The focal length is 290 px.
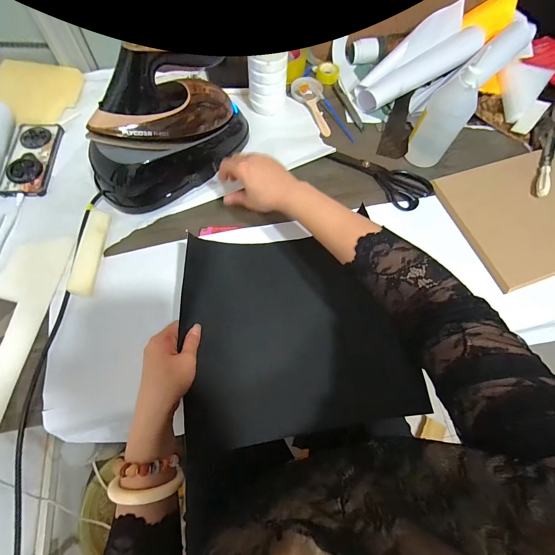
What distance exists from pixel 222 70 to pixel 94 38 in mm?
266

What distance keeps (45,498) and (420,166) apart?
1.03 metres

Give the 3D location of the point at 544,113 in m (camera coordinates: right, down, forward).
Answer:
(0.583, -0.359, 0.632)

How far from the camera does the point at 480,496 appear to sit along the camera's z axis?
0.650 feet

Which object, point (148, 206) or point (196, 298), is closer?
point (196, 298)

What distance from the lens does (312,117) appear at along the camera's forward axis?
0.62 metres

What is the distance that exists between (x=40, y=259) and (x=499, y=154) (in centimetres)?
90.6

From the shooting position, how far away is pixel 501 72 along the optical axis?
674 mm

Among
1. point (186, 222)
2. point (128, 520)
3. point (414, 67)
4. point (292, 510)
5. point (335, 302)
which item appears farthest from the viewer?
point (414, 67)

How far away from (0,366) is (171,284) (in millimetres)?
241

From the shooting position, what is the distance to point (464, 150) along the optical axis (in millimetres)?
607

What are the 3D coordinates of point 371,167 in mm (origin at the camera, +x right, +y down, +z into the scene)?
(182, -214, 562)

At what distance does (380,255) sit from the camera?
329 mm

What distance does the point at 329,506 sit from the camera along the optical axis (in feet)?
0.83

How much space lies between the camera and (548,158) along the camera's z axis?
0.59 m

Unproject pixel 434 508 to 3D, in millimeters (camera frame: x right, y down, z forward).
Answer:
(114, 167, 209)

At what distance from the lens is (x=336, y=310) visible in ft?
1.47

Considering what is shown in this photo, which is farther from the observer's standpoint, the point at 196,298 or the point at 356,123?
the point at 356,123

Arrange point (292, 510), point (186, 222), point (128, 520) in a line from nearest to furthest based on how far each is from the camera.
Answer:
point (292, 510)
point (128, 520)
point (186, 222)

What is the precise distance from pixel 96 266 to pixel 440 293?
0.49 metres

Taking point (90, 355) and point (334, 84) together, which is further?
point (334, 84)

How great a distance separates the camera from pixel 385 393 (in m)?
0.39

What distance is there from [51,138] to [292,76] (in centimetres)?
52.7
